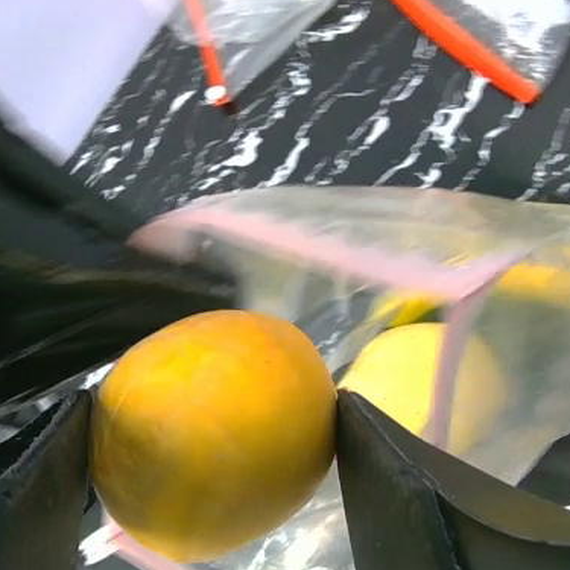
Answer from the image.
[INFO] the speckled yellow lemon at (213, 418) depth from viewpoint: 12.3 centimetres
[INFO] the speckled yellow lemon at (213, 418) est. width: 5.9 centimetres
